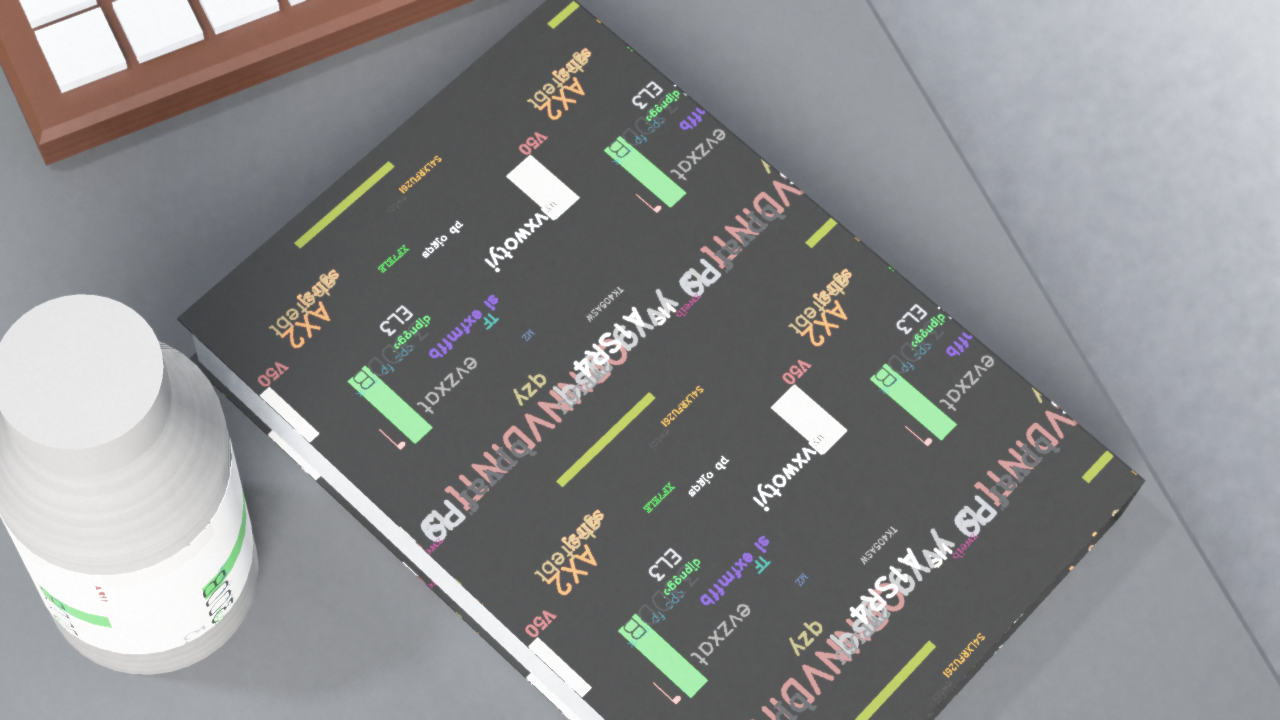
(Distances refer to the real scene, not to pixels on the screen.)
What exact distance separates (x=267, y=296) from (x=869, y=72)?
160mm

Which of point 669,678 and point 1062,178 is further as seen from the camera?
point 1062,178

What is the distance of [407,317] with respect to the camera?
1.758ft

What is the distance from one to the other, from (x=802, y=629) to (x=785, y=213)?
9.8cm

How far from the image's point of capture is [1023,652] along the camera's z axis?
538 mm

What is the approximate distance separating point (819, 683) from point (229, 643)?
0.127 meters

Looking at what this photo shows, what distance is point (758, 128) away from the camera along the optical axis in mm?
587

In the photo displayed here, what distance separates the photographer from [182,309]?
1.833 feet

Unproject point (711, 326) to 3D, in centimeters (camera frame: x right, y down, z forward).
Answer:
(1.6, -0.7, 54.0)

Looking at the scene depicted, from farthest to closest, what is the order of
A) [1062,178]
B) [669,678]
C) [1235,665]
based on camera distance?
[1062,178] > [1235,665] > [669,678]

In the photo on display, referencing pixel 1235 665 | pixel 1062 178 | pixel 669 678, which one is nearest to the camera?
pixel 669 678

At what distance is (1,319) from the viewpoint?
0.555 metres

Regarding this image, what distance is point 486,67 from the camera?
0.563 metres

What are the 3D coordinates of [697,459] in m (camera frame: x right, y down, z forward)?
(0.012, 0.021, 0.526)

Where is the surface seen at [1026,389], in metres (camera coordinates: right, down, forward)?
(0.085, 0.006, 0.538)

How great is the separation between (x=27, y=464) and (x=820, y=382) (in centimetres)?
17.7

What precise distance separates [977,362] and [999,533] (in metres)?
0.040

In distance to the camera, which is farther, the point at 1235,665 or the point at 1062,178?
the point at 1062,178

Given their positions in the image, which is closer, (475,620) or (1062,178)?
(475,620)

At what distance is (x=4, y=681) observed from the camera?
1.709 ft

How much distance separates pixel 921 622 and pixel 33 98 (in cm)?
23.5

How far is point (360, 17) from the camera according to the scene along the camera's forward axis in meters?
0.578

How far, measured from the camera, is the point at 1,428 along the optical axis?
0.450 m
